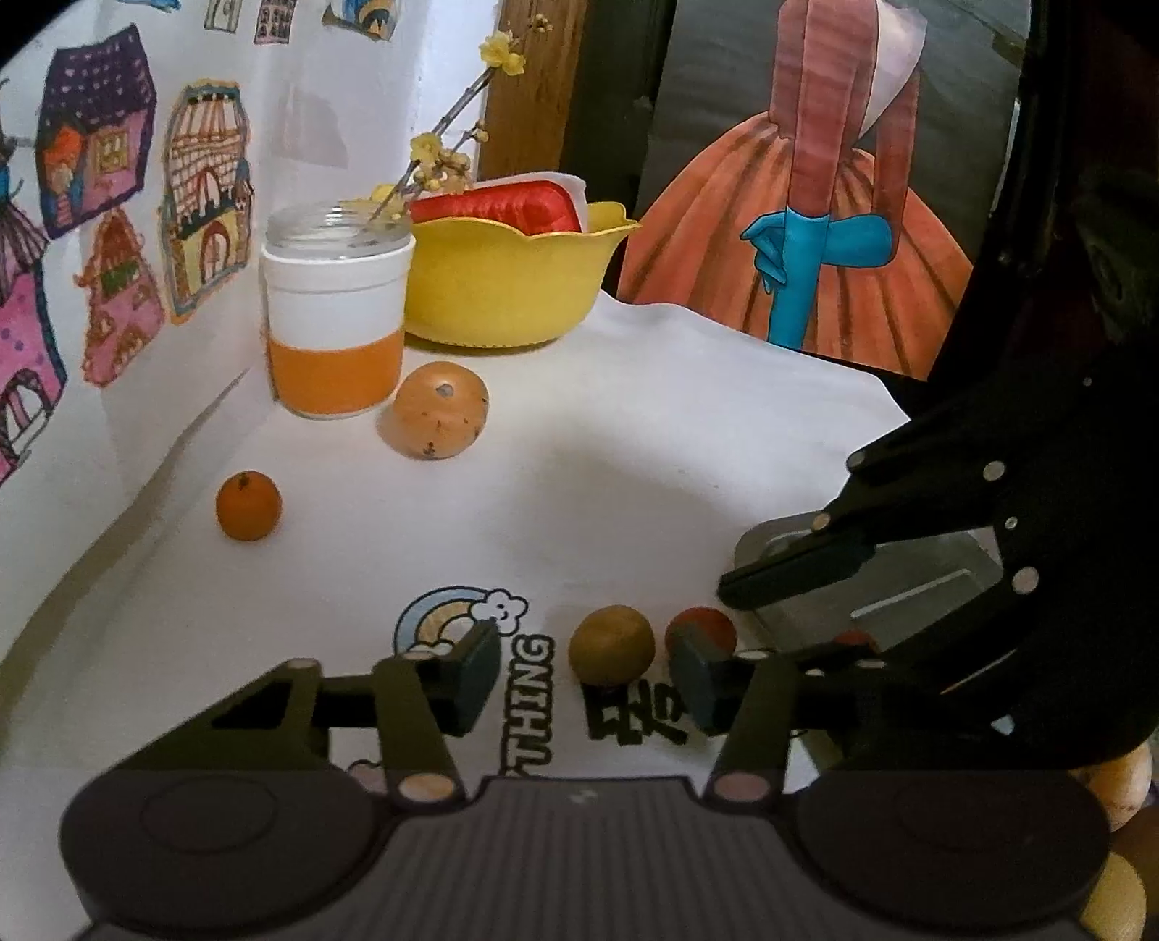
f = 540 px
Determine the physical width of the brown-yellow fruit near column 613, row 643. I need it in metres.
about 0.028 metres
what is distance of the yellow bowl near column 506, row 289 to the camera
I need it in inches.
about 11.9 inches
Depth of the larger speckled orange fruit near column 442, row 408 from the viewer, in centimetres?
about 23.5 centimetres
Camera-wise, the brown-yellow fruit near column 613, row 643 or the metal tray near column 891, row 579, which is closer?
the brown-yellow fruit
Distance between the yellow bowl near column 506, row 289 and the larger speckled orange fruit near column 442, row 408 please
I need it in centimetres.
about 11.0 centimetres
